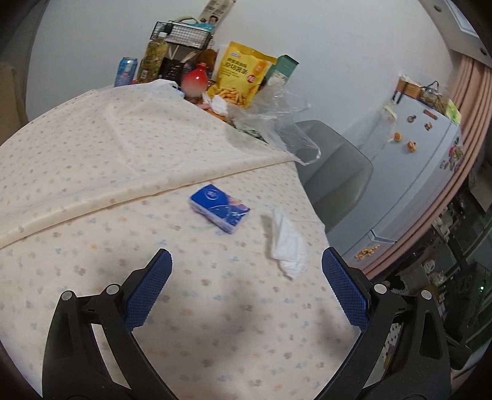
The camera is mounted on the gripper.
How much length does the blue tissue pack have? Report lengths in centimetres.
7.2
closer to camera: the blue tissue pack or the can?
blue tissue pack
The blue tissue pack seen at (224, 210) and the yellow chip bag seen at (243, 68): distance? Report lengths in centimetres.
63.0
